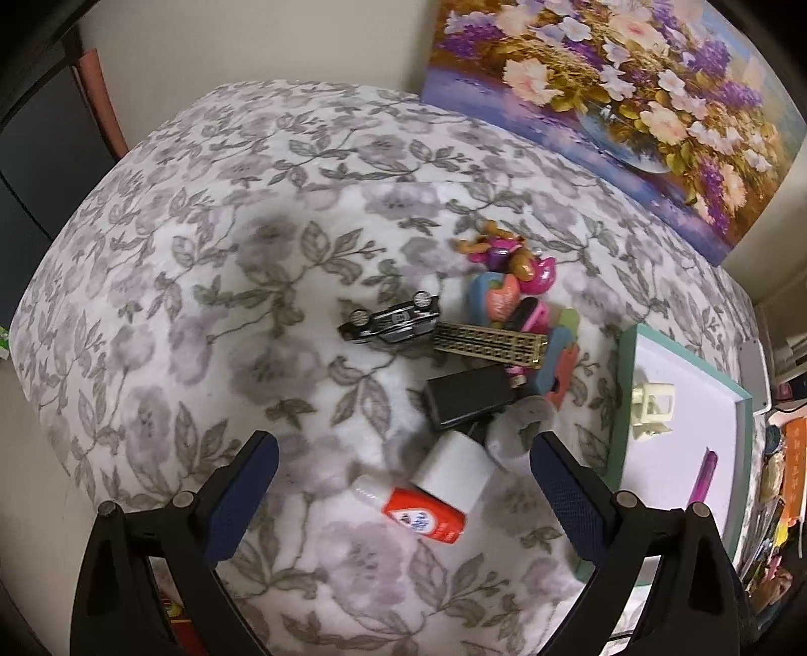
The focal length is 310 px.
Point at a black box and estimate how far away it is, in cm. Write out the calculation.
Pixel: (466, 396)
Edge pixels: (462, 371), (475, 420)
Span in pixels = sqrt((475 - 462)**2 + (420 - 371)**2) = 51 px
Actual span ~ 3.1 cm
Distance from the camera = focal length * actual span / span in pixels = 310 * 3.1 / 51 = 18.8 cm
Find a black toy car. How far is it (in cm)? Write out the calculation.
Pixel: (391, 323)
Edge pixels: (342, 337), (440, 308)
Span in pixels = sqrt((440 - 342)**2 + (337 - 308)**2) = 102 px
Actual span ~ 6.9 cm
Distance from the camera = focal length * actual span / span in pixels = 310 * 6.9 / 102 = 21.0 cm
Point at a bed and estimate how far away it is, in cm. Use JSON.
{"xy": [212, 282], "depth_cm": 23.5}
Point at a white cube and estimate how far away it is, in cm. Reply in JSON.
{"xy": [454, 472], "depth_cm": 17.5}
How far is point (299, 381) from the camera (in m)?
0.21
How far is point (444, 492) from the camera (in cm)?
17.0
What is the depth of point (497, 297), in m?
0.23
